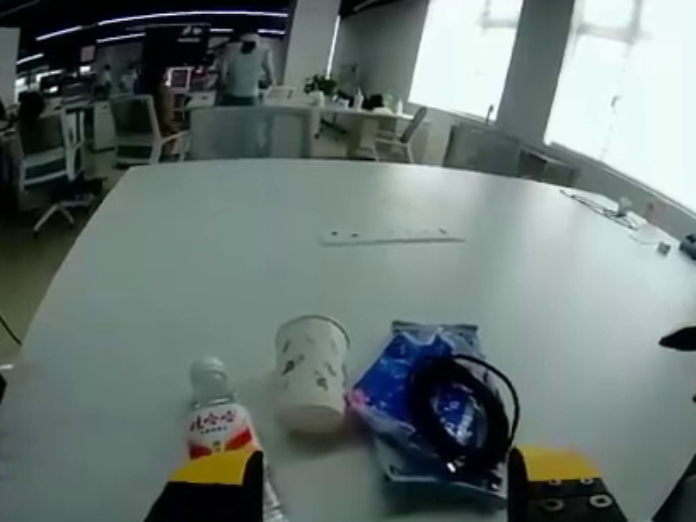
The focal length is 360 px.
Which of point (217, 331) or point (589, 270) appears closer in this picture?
point (217, 331)

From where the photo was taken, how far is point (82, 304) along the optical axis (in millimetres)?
371

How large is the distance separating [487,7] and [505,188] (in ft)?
11.01

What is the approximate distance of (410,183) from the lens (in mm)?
1014

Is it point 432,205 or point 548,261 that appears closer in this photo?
point 548,261

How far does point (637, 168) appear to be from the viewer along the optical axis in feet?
6.20

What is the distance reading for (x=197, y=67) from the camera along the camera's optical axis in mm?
2785

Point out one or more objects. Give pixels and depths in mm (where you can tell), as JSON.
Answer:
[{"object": "blue packet", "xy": [389, 376], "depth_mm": 316}, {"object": "coiled black cable", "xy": [459, 403]}, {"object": "bottle", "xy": [220, 425], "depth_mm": 205}, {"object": "paper cup", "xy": [313, 372], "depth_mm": 256}, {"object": "flat white strip", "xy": [393, 234], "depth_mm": 658}, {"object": "table", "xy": [171, 282], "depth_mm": 439}]

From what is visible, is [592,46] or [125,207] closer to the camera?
[125,207]

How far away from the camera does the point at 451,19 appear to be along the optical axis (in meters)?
3.66

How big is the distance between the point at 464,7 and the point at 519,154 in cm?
271.9

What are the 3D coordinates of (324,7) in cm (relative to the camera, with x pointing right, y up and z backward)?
(-52.0, 438.8, -509.3)

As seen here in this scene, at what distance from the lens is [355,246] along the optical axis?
0.59 meters

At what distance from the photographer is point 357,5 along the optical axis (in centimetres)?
550.9

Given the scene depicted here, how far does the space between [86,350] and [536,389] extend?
0.50 meters

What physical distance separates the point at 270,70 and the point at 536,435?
3.00m

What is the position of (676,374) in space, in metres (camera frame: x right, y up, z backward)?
(0.509, -0.164, -0.364)

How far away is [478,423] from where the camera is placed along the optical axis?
0.27 m
